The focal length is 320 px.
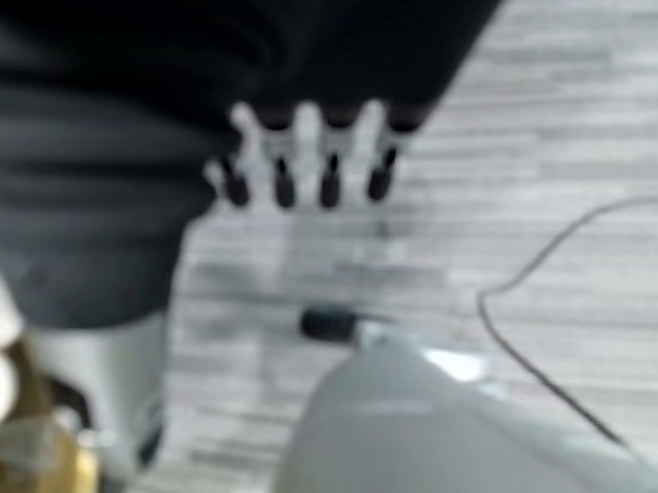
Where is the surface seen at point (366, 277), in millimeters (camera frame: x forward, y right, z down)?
(642, 105, 31)

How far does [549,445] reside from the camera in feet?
0.478

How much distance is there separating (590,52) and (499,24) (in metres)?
0.197

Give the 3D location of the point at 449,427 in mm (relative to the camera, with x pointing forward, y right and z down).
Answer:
(165, 69, 84)

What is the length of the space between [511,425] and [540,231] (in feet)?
1.877

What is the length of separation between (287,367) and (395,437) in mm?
485

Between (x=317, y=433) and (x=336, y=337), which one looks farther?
(x=336, y=337)

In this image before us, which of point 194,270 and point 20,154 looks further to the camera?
point 194,270

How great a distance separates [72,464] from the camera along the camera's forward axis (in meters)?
0.636

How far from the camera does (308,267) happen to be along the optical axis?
663 millimetres

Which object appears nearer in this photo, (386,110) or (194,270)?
(386,110)

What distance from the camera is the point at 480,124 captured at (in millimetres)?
670

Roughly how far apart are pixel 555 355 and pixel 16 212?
28.30 inches

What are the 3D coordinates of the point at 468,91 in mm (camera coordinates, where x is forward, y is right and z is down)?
(689, 327, -360)

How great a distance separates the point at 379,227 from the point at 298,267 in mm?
185

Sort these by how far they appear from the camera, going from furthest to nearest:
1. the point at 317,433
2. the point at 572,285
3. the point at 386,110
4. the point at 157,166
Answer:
the point at 572,285
the point at 317,433
the point at 386,110
the point at 157,166

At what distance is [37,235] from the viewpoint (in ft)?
0.384

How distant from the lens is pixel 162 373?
14.2 centimetres

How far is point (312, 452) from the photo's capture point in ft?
0.609

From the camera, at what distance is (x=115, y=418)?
13.6cm

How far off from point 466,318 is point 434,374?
16.32 inches

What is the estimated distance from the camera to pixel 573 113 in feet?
2.125

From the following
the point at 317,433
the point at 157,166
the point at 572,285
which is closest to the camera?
the point at 157,166
